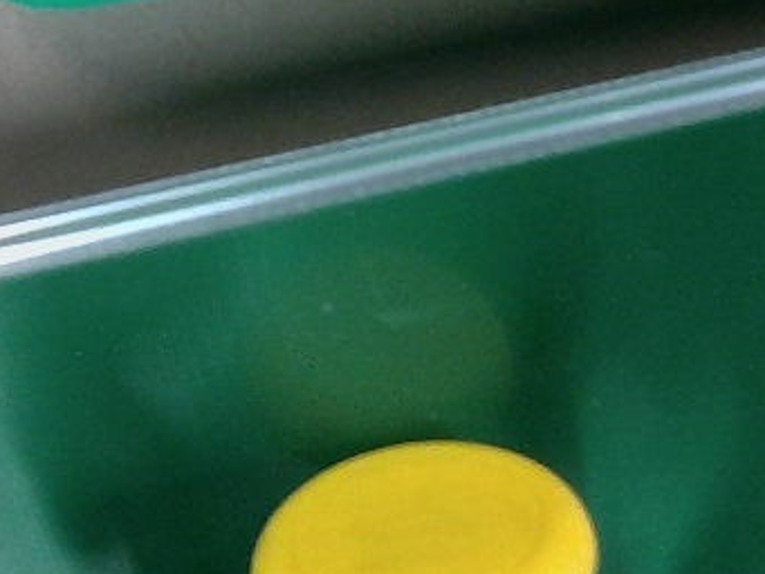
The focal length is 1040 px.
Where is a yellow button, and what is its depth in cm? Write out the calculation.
Location: (427, 561)
Edges: (252, 562), (595, 562)
Size in the image = 595 - 252 = 343 px
Physical size ≈ 4.0 cm
Distance = focal length · physical size / size in the image = 1040 · 4.0 / 343 = 12.1 cm
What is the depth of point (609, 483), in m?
0.138
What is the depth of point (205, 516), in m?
0.136
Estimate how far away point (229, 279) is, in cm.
12.5
